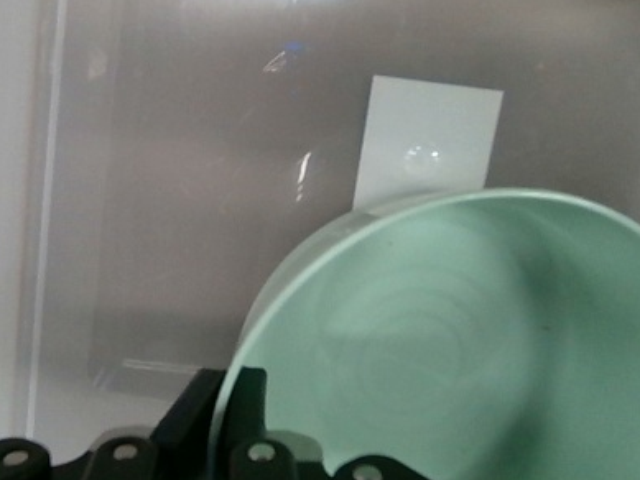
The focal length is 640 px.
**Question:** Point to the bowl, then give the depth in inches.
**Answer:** column 504, row 378, 7.6 inches

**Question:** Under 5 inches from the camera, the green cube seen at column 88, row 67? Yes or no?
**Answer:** not in view

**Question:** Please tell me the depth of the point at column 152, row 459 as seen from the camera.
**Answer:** 4.5 inches

